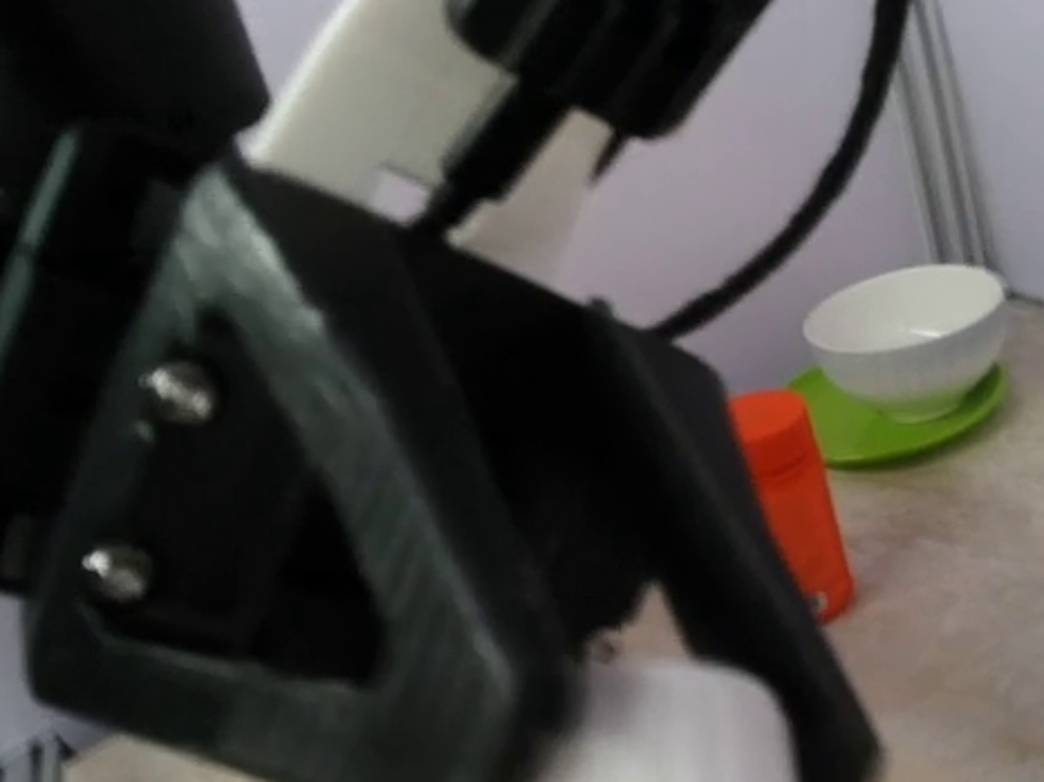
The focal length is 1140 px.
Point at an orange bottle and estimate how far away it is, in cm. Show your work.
Position in the image: (791, 498)
Edges: (764, 390), (832, 620)
Span in pixels = √((832 − 764)² + (620 − 390)²) = 240 px
Real span ≈ 11.5 cm
Depth = focal length × real span / span in pixels = 1140 × 11.5 / 240 = 54.6 cm
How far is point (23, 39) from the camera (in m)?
0.167
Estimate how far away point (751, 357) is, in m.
0.831
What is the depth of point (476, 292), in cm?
14.3
